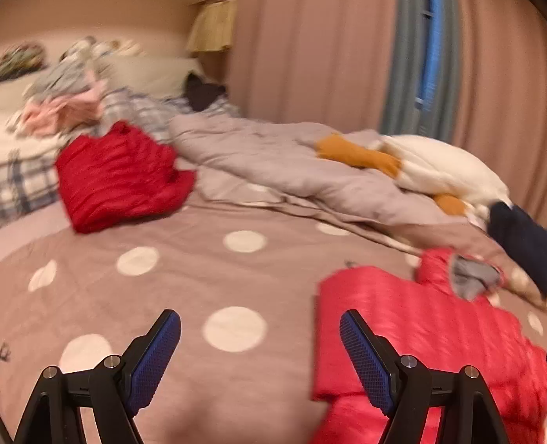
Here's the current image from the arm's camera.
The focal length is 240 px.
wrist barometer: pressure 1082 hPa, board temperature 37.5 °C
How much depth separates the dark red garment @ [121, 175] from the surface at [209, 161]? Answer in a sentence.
Subtracting the depth of the dark red garment @ [121, 175] from that of the surface at [209, 161] gives 10.6in.

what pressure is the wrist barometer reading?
1082 hPa

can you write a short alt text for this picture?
two black gripper jaws in front of a bed with puffy red clothing and rumpled bedding on it.

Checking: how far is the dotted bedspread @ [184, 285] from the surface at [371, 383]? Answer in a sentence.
The distance from the dotted bedspread @ [184, 285] to the surface at [371, 383] is 11.0in.

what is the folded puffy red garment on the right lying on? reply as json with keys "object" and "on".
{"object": "folded puffy red garment", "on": "bed"}

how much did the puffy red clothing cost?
i can't tell the price from a photo.

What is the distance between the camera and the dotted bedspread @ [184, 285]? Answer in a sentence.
Relative to the camera, the dotted bedspread @ [184, 285] sits at a depth of 11.8in.

